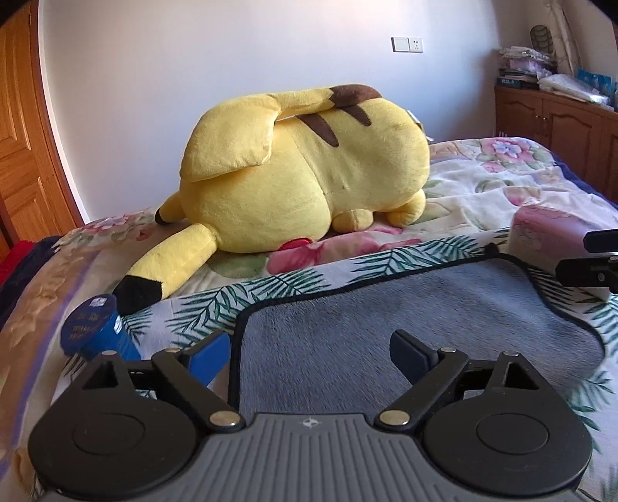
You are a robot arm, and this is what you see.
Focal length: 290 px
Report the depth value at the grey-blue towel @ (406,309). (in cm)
23.1 cm
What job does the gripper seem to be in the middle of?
It seems to be handling or folding a cloth laid out on the bed, though it isn't holding anything yet.
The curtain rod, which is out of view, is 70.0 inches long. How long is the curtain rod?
70.0 inches
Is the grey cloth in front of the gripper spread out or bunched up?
It is spread out flat.
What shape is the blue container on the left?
It looks like a cylinder with a round lid.
